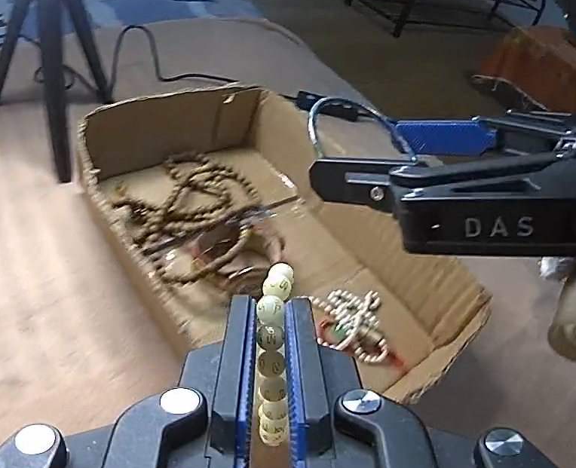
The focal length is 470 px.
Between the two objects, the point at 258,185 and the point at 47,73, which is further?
the point at 258,185

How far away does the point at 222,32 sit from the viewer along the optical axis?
0.571 meters

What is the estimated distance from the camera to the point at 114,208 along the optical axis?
297 mm

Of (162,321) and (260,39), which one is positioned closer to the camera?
(162,321)

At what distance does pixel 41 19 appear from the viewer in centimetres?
27.4

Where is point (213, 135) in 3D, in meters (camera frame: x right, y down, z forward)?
(-0.062, -0.082, 0.379)

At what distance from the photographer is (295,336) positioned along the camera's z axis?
110 mm

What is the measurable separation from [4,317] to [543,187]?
277 millimetres

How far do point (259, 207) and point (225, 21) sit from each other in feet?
1.256

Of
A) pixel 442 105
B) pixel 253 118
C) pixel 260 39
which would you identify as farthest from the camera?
pixel 442 105

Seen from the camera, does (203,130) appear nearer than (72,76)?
Yes

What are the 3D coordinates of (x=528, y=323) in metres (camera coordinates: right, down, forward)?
(0.207, 0.080, 0.358)

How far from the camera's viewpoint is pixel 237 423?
0.081 meters

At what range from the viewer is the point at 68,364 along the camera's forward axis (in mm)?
233

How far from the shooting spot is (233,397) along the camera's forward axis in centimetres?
8.7

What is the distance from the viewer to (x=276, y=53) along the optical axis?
573mm

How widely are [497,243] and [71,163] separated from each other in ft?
1.039

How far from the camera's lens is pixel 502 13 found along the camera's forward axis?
109.89 inches

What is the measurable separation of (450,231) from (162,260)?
0.211 metres

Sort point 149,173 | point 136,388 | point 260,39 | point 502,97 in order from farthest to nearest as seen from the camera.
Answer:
point 502,97, point 260,39, point 149,173, point 136,388

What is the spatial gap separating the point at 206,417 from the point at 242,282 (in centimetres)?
19.7

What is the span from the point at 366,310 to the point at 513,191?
0.191 meters

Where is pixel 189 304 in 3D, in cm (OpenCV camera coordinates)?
(-6.1, 4.4, 28.2)
